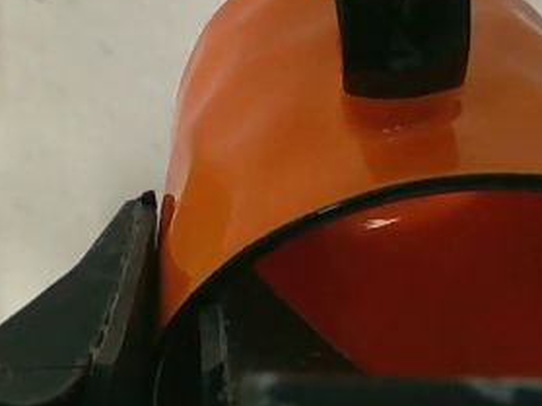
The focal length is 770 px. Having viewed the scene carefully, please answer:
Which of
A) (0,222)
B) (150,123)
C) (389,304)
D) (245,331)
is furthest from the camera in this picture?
(0,222)

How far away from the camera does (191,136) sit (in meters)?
0.124

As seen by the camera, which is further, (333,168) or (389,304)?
(389,304)

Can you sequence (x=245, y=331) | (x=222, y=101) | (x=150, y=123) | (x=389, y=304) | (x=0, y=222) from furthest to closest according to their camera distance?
(x=0, y=222), (x=150, y=123), (x=389, y=304), (x=222, y=101), (x=245, y=331)

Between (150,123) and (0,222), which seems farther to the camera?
(0,222)

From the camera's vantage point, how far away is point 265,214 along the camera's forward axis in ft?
0.321

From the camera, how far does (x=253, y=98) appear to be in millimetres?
116

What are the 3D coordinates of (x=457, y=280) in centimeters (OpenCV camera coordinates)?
(3.9, 1.6, 16.7)

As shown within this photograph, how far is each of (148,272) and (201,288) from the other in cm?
1.4

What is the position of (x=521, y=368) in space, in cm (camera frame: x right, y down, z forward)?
(4.7, 3.1, 15.2)

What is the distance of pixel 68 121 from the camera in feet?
0.903

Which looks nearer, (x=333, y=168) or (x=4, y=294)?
(x=333, y=168)

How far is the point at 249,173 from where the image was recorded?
10.5cm

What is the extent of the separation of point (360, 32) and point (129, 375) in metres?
0.050

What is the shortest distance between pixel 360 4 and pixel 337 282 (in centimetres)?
9.1

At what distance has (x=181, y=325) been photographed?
8.9 cm

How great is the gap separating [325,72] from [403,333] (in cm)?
7.4

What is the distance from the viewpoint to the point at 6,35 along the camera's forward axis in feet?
0.863

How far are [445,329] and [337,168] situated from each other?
0.078 metres

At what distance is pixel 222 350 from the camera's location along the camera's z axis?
0.270ft

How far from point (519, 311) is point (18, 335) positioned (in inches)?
4.17

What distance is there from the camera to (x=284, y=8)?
0.419 ft

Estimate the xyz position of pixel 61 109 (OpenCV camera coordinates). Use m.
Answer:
(-0.077, -0.034, 0.273)
